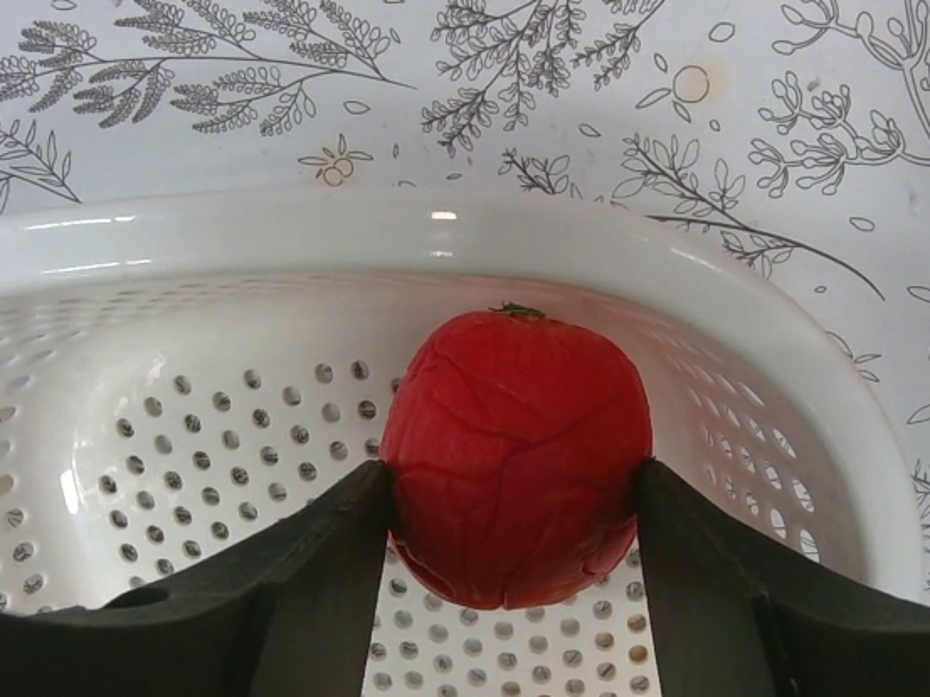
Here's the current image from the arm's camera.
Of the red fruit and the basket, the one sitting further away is the basket.
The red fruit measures 2 in across.
